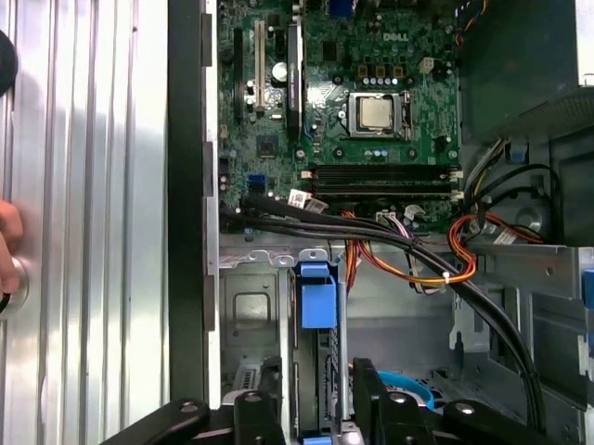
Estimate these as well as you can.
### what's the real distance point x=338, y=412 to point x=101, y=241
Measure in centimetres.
28.3 centimetres.

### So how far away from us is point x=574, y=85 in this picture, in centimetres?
24.0 centimetres.

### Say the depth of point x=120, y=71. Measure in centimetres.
37.4 centimetres.

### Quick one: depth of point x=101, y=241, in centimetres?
36.8 centimetres.

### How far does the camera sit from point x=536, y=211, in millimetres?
387 millimetres.

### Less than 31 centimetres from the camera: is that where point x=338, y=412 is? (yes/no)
Yes.

